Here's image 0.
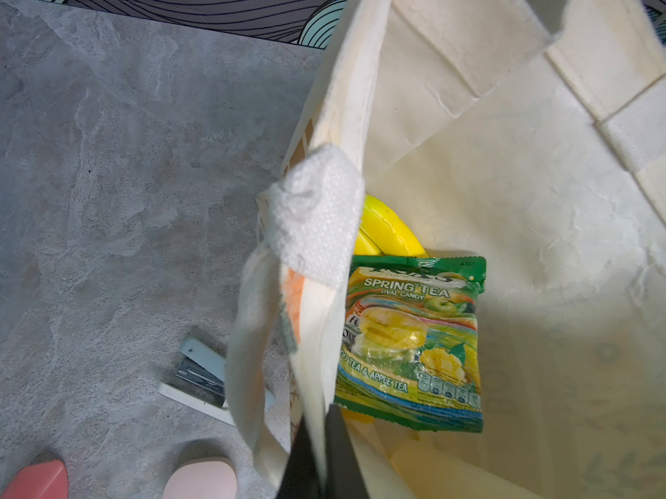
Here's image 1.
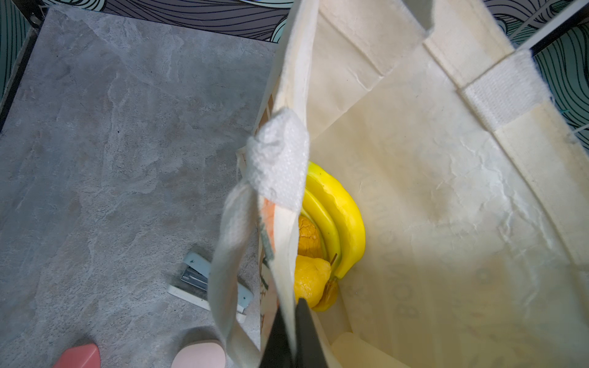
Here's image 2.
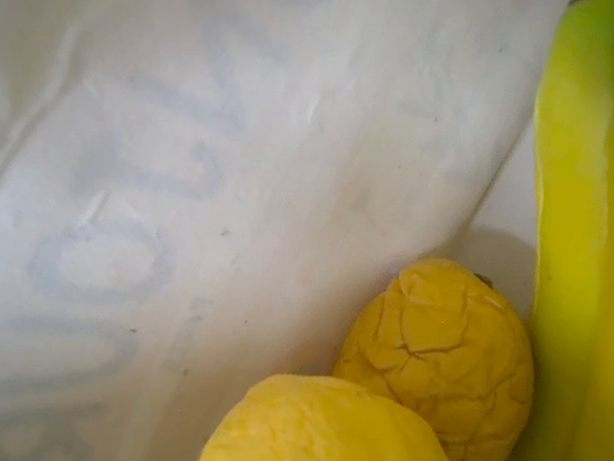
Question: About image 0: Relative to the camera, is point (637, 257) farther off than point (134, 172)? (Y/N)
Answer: N

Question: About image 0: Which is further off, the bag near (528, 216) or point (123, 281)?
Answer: point (123, 281)

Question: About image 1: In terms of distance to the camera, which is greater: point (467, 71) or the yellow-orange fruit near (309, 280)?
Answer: the yellow-orange fruit near (309, 280)

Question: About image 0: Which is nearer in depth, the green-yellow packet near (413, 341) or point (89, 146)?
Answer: the green-yellow packet near (413, 341)

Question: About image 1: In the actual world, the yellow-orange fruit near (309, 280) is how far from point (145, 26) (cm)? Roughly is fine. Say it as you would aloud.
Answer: fifty-four centimetres

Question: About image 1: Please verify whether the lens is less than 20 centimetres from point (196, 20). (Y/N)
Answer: N

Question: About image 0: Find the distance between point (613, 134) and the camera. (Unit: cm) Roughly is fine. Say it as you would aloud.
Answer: sixteen centimetres

